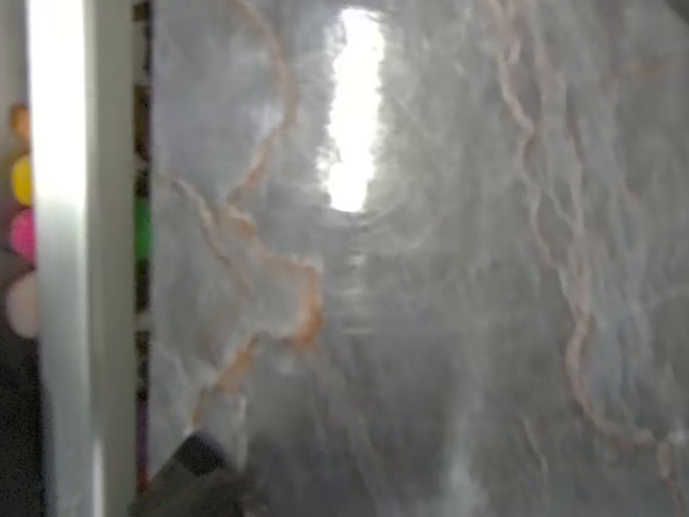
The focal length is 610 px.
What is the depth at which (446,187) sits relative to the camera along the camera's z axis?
0.092 meters

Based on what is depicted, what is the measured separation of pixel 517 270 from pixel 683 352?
0.028 metres

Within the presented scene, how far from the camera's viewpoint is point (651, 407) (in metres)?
0.091

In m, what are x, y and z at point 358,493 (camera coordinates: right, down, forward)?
(0.004, 0.036, 0.111)

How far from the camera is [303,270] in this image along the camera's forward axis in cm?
10.4

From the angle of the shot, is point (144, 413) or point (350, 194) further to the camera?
point (144, 413)

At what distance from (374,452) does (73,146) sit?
2.60 inches

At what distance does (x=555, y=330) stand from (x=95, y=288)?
3.00 inches

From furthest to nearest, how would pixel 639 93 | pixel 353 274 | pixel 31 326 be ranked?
pixel 31 326 > pixel 353 274 > pixel 639 93

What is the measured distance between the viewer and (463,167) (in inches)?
3.56

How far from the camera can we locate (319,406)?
0.358 feet

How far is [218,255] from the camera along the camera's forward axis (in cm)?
10.8

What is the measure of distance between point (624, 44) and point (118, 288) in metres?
0.092

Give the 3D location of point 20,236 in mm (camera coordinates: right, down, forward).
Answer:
(-51, -5, 122)

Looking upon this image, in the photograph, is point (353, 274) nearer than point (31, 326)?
Yes

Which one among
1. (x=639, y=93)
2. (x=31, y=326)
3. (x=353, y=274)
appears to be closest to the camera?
(x=639, y=93)

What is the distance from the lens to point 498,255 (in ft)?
0.303

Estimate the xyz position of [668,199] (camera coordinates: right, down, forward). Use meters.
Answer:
(0.047, -0.008, 0.081)

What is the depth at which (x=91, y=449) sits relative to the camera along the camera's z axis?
127 mm

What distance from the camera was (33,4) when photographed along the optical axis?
0.349 feet

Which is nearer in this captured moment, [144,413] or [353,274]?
[353,274]

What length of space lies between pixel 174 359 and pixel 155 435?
1.4 cm

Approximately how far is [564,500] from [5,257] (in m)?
0.100
